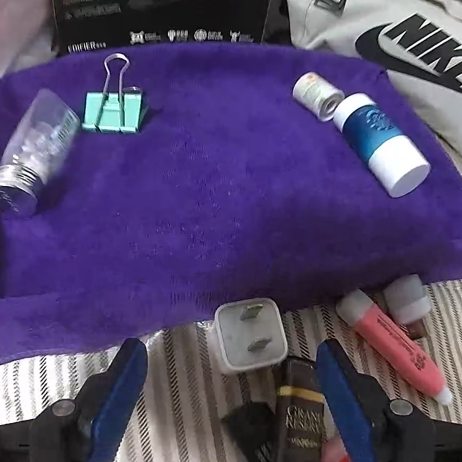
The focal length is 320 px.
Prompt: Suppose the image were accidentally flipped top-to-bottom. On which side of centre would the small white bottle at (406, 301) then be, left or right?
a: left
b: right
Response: b

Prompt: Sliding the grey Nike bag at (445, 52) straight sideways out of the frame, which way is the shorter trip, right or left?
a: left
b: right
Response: b

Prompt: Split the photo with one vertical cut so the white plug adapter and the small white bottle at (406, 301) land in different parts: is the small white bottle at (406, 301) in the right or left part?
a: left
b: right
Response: b

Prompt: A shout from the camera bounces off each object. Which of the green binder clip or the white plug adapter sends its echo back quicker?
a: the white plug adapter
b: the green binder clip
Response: a

